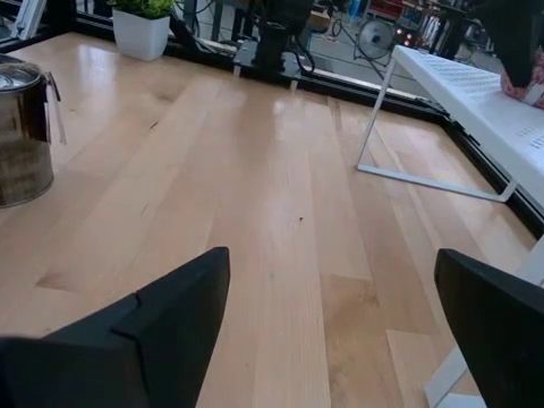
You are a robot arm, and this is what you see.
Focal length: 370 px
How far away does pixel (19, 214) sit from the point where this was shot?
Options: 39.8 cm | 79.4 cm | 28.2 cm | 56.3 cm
28.2 cm
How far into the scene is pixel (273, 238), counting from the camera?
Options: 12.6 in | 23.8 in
12.6 in
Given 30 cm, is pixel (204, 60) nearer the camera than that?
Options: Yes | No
No
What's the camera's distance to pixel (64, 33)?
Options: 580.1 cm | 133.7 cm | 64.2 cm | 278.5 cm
64.2 cm
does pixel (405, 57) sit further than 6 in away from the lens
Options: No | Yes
Yes
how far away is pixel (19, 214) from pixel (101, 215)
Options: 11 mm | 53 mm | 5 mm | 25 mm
53 mm
